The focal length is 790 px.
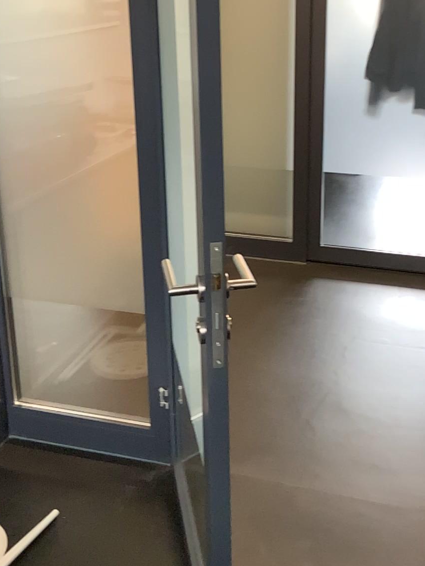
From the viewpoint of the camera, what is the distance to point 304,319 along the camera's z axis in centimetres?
367

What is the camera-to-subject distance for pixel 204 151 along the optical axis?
140 cm

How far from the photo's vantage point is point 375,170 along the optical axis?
4.01 m

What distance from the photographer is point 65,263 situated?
259 centimetres

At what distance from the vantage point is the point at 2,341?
2738 millimetres

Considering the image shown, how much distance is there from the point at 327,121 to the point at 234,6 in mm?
778

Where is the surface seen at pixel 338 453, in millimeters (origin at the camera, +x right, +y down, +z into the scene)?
(424, 569, 2708)

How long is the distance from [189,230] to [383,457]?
101 cm

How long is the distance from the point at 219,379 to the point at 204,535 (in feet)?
1.22

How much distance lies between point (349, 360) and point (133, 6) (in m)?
1.75

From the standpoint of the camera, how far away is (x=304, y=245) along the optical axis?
14.0 feet

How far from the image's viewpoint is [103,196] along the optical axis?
2.46 meters

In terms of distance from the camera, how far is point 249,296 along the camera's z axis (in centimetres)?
392

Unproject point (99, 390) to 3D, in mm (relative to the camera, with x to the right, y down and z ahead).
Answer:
(-430, 408, 3143)

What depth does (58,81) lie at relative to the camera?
2367 mm

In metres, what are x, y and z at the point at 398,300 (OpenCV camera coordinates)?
(0.90, 0.09, 3.82)
